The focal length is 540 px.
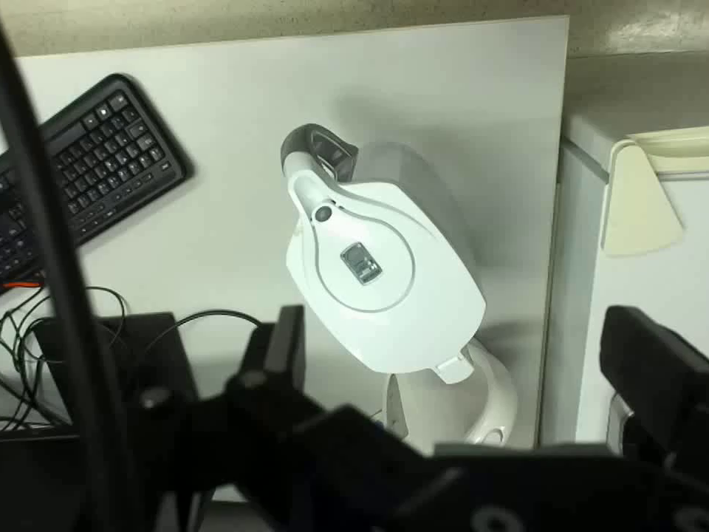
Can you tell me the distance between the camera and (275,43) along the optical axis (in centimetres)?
66.7

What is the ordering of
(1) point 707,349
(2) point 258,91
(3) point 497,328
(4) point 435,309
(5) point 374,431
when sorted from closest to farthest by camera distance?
1. (5) point 374,431
2. (4) point 435,309
3. (1) point 707,349
4. (2) point 258,91
5. (3) point 497,328

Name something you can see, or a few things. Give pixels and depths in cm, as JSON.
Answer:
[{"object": "bench", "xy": [233, 133], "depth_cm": 72.3}, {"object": "pitcher", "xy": [388, 288], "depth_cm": 47.5}]

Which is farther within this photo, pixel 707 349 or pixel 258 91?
pixel 258 91

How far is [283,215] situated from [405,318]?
1.094 ft

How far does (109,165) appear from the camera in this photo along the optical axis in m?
0.75

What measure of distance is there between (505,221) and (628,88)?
30.3cm

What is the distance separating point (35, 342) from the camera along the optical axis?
0.91 metres

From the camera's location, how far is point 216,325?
85.4 centimetres

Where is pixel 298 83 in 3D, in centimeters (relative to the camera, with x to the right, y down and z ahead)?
(-7.1, -23.0, 68.6)

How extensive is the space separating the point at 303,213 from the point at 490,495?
0.40 metres

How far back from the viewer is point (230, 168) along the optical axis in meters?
0.74

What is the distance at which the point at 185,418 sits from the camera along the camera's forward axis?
0.10 metres

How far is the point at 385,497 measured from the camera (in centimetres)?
7.9

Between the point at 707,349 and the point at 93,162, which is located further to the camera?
the point at 93,162

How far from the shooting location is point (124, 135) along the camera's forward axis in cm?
72.5

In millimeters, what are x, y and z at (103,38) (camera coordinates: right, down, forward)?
(-629, -571, 1359)

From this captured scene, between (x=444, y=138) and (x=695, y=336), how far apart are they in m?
0.37
